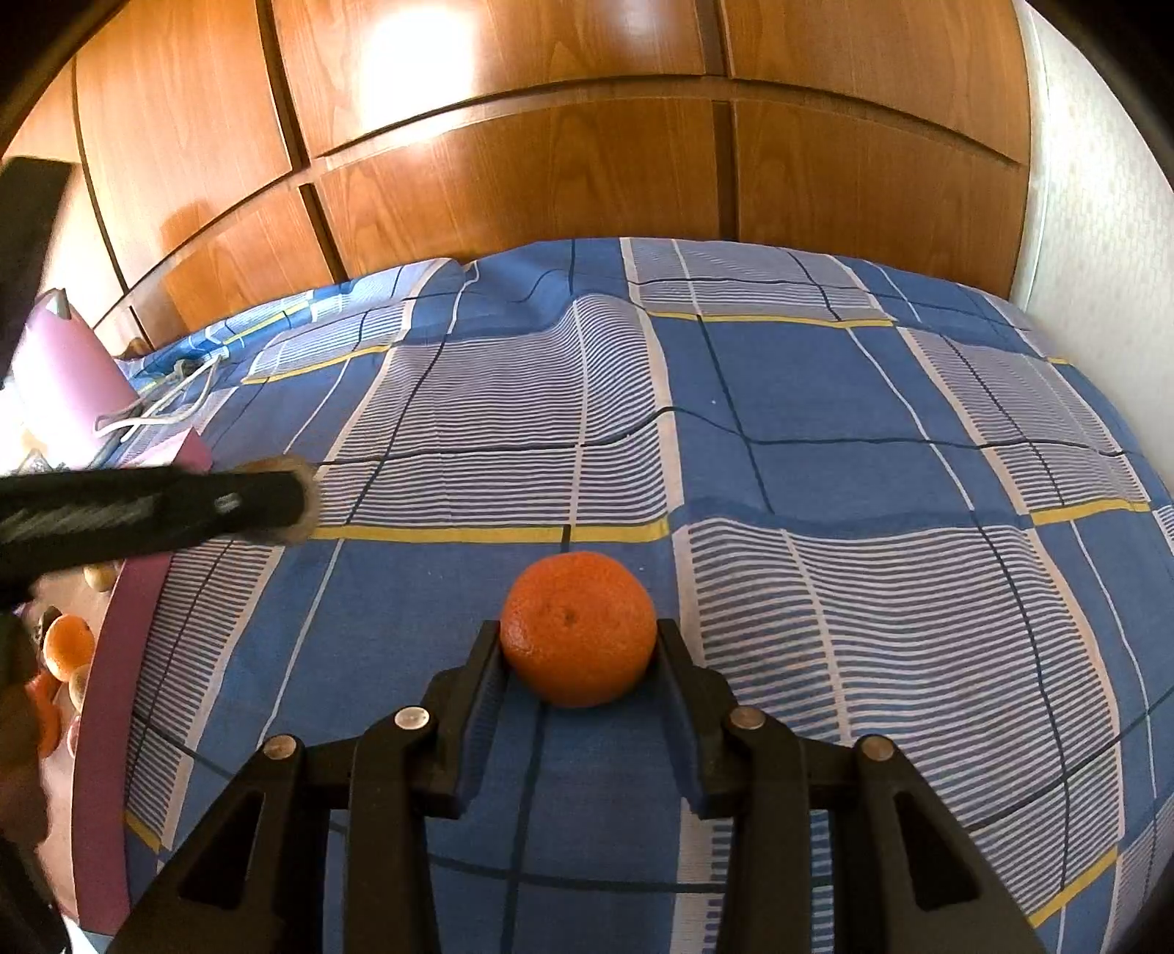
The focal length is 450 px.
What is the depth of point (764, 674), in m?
0.101
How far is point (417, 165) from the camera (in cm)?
29.7
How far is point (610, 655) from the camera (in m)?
0.096
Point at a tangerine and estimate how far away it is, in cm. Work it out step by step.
Position in the image: (577, 617)
Opposite edges: (500, 629), (655, 629)
Size in the image = 655 - 500 = 155 px
Real size: about 3.6 cm
Depth = focal length * real size / size in the image = 450 * 3.6 / 155 = 10.5 cm
